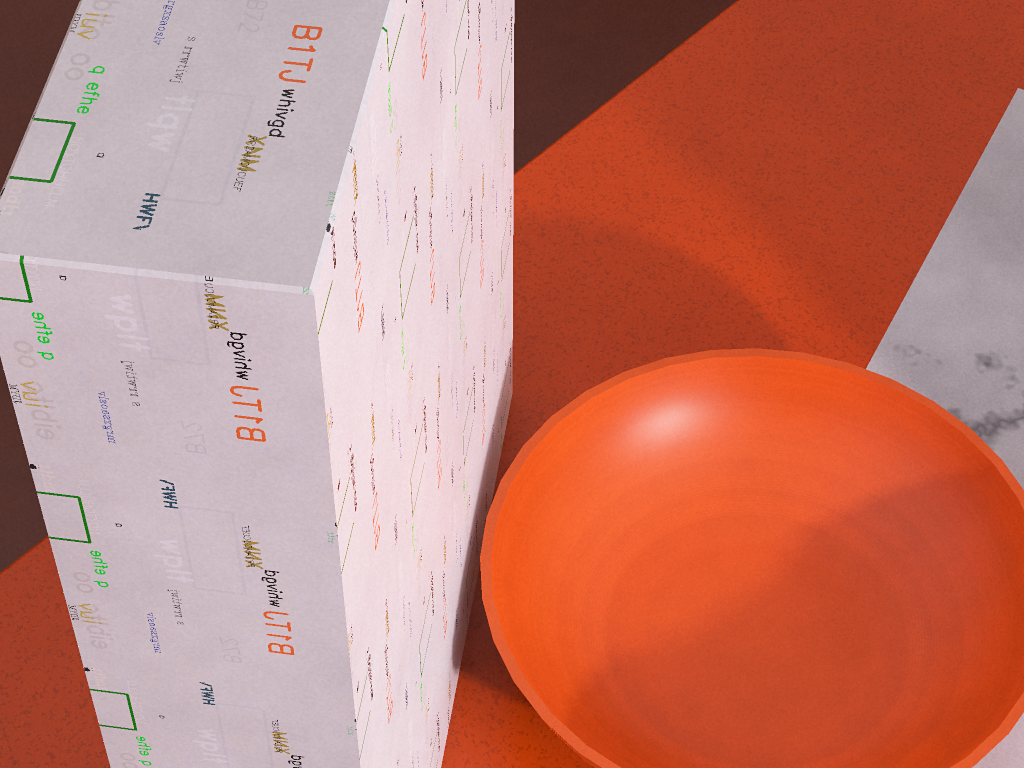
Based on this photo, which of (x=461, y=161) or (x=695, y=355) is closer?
(x=461, y=161)

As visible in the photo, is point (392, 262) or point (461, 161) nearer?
point (392, 262)

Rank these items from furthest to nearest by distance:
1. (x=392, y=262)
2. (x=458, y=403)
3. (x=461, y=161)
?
1. (x=458, y=403)
2. (x=461, y=161)
3. (x=392, y=262)

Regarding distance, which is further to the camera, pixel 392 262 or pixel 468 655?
pixel 468 655

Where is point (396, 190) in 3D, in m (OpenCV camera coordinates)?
(-0.022, -0.036, 0.414)

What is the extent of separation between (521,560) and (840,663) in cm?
9.5

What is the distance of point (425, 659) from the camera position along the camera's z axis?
1.791 feet

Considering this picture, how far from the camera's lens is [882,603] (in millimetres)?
643

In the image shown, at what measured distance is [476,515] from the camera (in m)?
0.630

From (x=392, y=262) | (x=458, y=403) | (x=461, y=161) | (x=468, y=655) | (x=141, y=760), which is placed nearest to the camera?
(x=392, y=262)

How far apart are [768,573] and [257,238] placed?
0.331 m

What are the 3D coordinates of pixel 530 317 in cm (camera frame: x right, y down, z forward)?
(0.6, -2.2, 71.9)

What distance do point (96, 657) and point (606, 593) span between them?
0.235 meters

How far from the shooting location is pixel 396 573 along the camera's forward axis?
475 millimetres

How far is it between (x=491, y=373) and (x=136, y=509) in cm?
24.1

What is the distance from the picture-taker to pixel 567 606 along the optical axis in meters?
0.634

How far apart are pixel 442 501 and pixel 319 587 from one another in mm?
140

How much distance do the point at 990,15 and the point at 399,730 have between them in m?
0.423

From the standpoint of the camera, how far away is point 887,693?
0.623 metres

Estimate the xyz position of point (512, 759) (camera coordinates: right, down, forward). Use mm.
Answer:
(0, 104, 615)

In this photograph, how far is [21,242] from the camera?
34.9 centimetres

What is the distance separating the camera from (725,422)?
2.181 feet

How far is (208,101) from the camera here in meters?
0.370
